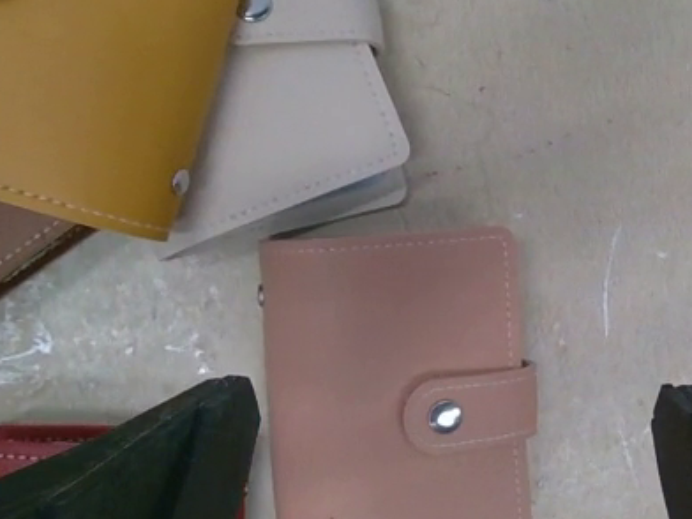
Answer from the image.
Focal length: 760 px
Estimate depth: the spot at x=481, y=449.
21.8cm.

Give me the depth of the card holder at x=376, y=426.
21.7cm.

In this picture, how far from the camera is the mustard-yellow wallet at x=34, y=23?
18.3cm.

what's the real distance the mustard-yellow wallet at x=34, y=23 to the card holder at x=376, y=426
12.9cm.

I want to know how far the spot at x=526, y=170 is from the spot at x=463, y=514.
10.7cm.

